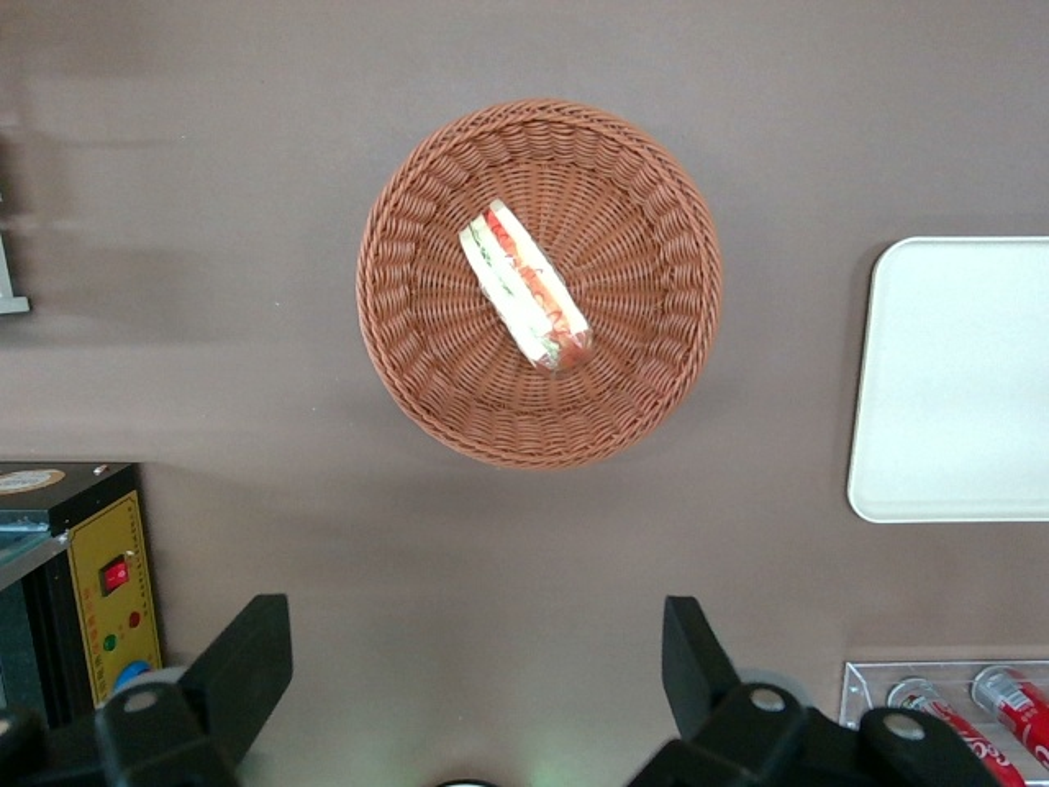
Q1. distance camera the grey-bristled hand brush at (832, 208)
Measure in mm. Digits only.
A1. Can't see any grey-bristled hand brush.

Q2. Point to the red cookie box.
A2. No red cookie box in view.

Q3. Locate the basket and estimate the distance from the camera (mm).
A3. (410, 353), 546mm

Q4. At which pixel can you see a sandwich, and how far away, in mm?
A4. (525, 286), 466mm

